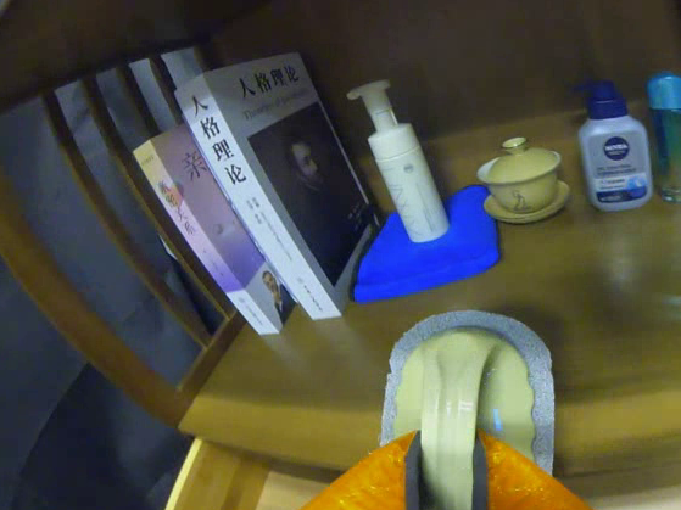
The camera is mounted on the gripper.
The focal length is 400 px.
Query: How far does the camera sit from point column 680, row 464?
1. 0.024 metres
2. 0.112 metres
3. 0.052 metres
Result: 2
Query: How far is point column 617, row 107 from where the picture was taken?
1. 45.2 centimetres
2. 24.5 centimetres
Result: 2
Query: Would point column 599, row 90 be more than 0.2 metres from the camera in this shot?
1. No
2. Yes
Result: 2
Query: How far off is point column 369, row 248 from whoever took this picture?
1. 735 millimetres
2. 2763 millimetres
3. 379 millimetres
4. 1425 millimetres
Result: 3
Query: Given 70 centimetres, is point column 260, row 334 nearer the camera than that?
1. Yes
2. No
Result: 1
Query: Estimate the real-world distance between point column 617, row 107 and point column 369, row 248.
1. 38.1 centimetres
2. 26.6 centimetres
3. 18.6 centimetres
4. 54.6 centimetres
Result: 2
